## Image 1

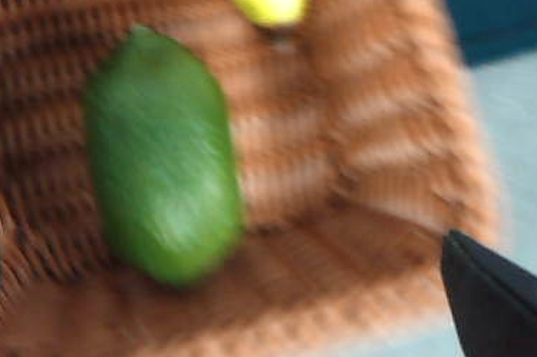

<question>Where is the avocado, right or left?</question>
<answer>left</answer>
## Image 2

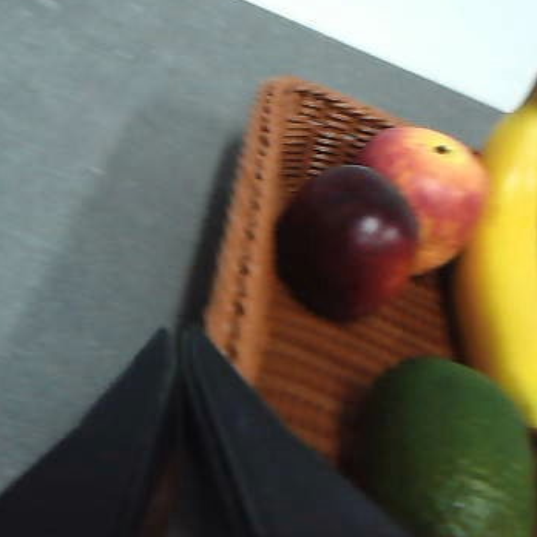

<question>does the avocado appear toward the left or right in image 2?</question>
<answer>right</answer>
